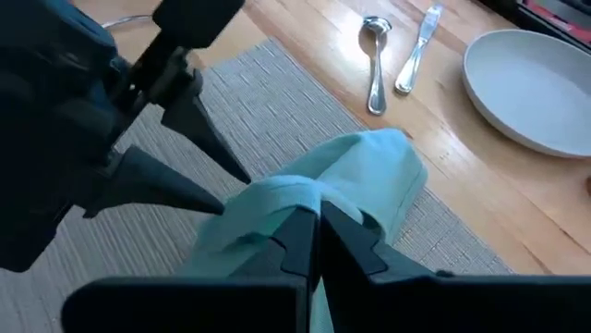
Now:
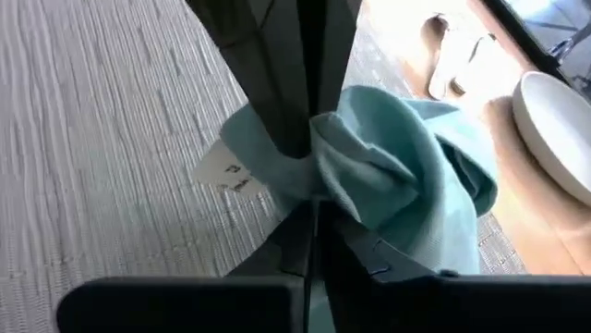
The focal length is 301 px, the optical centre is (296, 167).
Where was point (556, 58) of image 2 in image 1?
[513, 0]
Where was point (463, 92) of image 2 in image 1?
[406, 93]
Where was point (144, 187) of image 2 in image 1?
hidden
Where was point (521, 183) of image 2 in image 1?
[483, 162]
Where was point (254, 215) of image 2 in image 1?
hidden
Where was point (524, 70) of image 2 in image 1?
[483, 26]
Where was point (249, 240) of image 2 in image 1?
hidden
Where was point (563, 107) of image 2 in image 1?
[530, 53]
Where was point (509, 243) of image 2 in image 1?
[470, 232]
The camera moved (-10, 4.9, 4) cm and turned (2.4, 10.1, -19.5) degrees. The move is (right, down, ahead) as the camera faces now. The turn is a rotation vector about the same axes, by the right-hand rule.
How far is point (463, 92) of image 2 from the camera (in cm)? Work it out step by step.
In image 1: (406, 93)
Lens distortion: small
Corrected for the turn = (406, 93) rotated by (-2.4, -10.1, 19.5) degrees = (364, 139)
Disparity in x = 364 - 463 = -99 px
Pixels from centre = 364 - 296 = 68 px
Depth = (focal length * move right - pixels from centre * move ahead) / disparity = (301 * (-10) - 68 * 4) / (-99) = (-3010 - 272) / (-99) = -3282 / (-99) = 33.2 cm
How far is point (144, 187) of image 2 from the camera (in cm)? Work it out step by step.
In image 1: hidden, so can't triangulate
Depth by eye ≈ 15.7 cm
